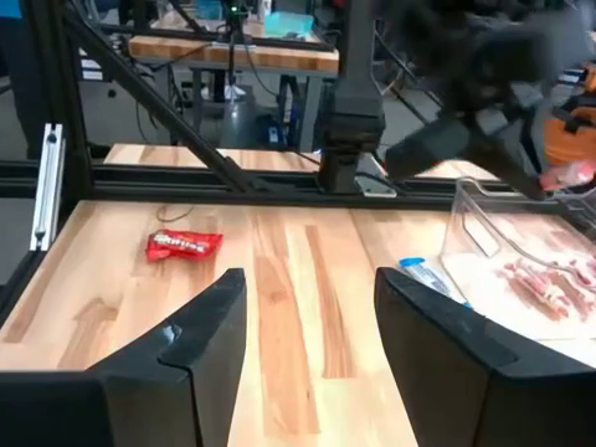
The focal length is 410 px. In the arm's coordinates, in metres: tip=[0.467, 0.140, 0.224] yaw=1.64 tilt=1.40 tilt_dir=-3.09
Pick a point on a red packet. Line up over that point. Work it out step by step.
Red packet: pixel (181, 243)
Where the gripper would land: below the picture
Offset right in the picture ≈ -0.113 m
Offset up in the picture ≈ 0.303 m
Picture right, in the arm's axes = (cos(yaw), sin(yaw)) = (cos(1.64), sin(1.64)) = (-0.069, 0.998)
Picture up, in the arm's axes = (-sin(yaw), cos(yaw)) = (-0.998, -0.069)
Move = offset right × picture right + offset up × picture up = -0.113 × (-0.069, 0.998) + 0.303 × (-0.998, -0.069) = (-0.295, -0.134) m
New position = tip + move = (0.467, 0.140) + (-0.295, -0.134) = (0.172, 0.006) m
Distance to move = √((-0.295)² + (-0.134)²) = 0.324 m
Lined up to begin with (within 0.02 m)? 0.324 ≥ 0.02, so no
